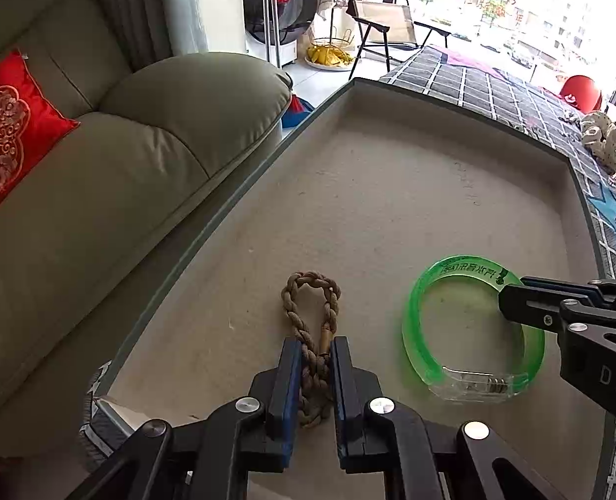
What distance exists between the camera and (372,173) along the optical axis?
7.87 inches

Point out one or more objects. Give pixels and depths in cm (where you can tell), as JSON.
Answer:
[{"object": "tray", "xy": [235, 207], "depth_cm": 14.3}, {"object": "braided bracelet", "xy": [312, 306]}]

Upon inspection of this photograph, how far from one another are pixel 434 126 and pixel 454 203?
0.090 metres

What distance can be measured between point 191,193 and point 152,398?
0.361 m

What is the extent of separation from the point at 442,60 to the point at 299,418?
0.557 meters

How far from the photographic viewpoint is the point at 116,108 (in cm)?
52.9

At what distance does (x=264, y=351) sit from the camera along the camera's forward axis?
0.418 ft

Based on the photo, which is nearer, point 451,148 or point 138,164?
point 451,148

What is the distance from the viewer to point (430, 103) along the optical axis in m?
0.227

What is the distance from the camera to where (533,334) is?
122mm

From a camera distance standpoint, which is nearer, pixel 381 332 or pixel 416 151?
pixel 381 332

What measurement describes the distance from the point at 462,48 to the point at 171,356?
7.884 feet

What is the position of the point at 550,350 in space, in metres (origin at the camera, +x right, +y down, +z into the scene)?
(0.134, 0.053, 0.123)

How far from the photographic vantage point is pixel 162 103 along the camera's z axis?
1.424 feet

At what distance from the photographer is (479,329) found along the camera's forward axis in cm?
13.3

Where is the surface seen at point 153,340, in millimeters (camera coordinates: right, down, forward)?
(-62, 35, 108)

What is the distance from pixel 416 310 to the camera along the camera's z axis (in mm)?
125
